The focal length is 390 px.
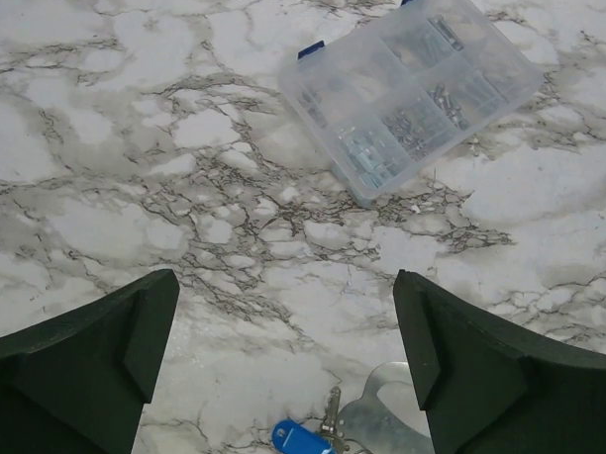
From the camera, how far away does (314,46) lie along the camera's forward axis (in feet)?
1.099

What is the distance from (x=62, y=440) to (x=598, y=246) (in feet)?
1.342

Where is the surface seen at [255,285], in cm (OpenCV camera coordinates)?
(-3.8, 4.7, 31.4)

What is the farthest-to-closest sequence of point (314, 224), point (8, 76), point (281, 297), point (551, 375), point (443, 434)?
1. point (8, 76)
2. point (314, 224)
3. point (281, 297)
4. point (443, 434)
5. point (551, 375)

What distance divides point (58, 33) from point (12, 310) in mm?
267

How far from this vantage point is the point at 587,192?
357mm

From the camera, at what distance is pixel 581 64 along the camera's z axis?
402 millimetres

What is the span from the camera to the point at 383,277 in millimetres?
322

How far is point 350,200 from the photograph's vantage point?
0.341 meters

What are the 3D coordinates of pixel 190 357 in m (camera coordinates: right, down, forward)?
(-0.086, 0.100, 0.295)

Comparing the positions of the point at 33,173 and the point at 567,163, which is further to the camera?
the point at 567,163

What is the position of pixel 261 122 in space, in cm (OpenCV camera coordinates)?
(-3.8, -9.7, 35.9)

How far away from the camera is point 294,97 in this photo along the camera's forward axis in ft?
1.109

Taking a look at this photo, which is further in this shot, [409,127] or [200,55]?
[200,55]

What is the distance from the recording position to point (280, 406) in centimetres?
28.9

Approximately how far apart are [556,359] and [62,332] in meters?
0.102

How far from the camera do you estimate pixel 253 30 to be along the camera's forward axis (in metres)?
0.391

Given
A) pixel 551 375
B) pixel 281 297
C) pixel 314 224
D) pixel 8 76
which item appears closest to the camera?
pixel 551 375

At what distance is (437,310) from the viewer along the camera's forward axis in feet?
0.361

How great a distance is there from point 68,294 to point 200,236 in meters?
0.111

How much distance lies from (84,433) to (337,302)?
0.781ft

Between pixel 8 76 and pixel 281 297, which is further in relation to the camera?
pixel 8 76

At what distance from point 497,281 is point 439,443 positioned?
0.253 metres
